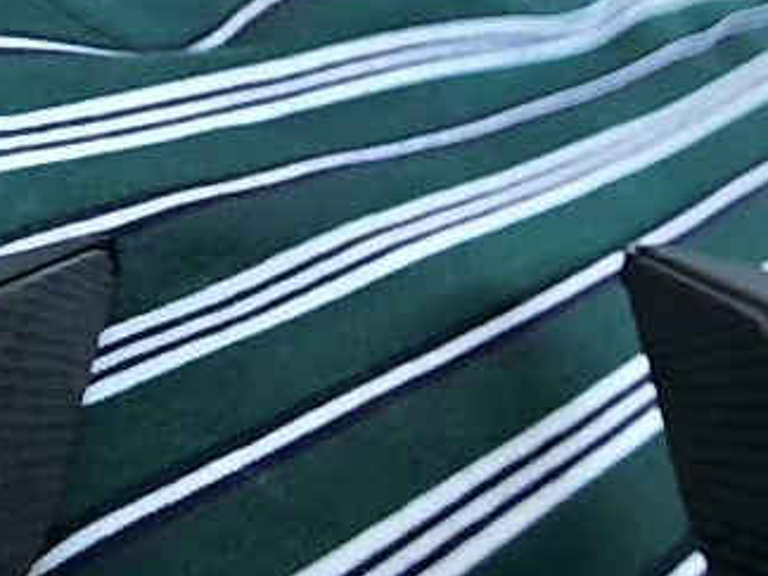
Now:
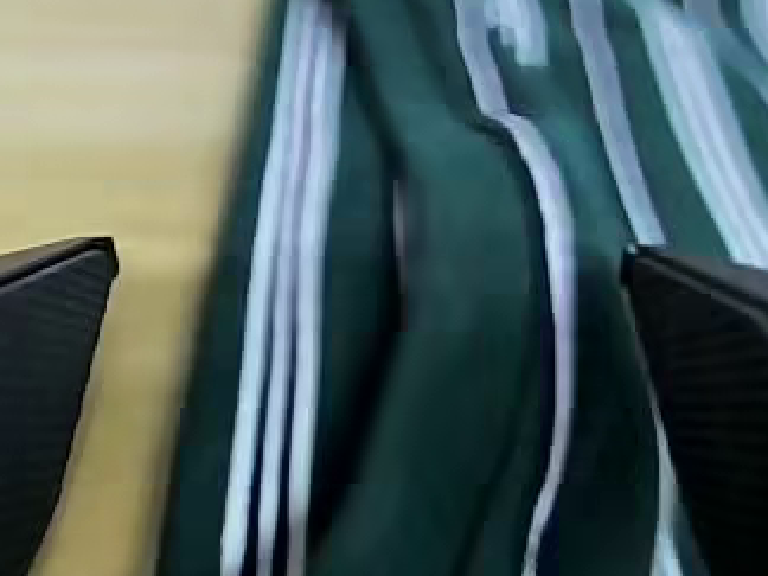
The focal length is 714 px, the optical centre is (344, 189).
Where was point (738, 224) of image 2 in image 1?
out of view
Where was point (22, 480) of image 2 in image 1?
on the gripper
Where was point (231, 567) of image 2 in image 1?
moved
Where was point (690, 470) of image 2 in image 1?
on the gripper
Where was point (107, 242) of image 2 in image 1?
on the gripper
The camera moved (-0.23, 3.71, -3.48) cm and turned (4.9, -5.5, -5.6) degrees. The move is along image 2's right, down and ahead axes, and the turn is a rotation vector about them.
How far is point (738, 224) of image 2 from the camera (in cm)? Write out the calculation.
In image 1: out of view, so can't triangulate
Depth by eye: about 13.0 cm
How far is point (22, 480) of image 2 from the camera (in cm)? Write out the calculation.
In image 1: it moves with the camera, so can't triangulate
Depth by eye: about 7.7 cm
